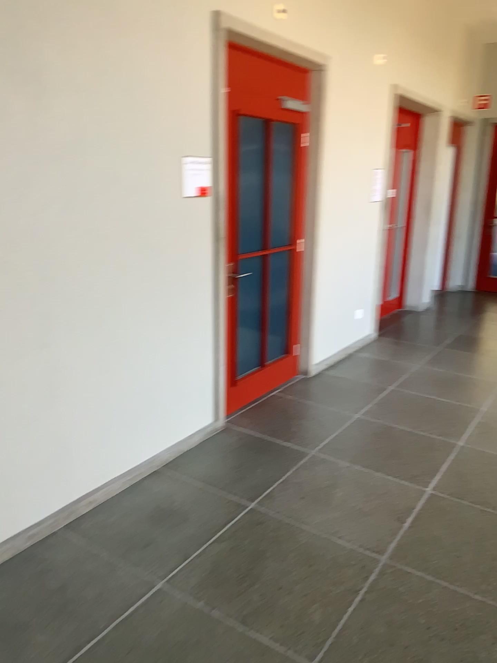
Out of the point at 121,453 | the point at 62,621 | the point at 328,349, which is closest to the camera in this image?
the point at 62,621

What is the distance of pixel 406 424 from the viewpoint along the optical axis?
3.73 metres

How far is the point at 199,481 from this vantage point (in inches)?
117

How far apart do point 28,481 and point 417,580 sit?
1718 millimetres

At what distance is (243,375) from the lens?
13.0ft

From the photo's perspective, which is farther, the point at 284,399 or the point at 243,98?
the point at 284,399

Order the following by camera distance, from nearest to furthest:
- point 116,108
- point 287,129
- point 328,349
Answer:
point 116,108 → point 287,129 → point 328,349

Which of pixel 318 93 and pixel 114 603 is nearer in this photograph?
pixel 114 603

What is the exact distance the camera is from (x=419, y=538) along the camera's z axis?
2.54 metres

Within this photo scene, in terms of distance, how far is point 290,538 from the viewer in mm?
2521

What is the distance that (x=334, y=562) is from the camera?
7.79 ft

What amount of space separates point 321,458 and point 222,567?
3.65 ft

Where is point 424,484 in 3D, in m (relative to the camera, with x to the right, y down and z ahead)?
(0.96, 0.87, 2.99)

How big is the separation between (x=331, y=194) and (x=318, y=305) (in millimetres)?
907

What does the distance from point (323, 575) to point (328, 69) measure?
11.3 feet

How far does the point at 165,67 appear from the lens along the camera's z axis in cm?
273

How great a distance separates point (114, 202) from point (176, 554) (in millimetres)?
1621

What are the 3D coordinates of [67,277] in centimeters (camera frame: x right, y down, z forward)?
(-80, -21, 244)

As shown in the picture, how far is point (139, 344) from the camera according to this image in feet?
9.50

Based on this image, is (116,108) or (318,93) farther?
(318,93)

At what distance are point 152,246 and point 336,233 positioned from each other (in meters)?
2.13

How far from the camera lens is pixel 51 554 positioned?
2.38 metres

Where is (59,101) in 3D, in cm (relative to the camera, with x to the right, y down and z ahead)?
(-77, -92, 226)
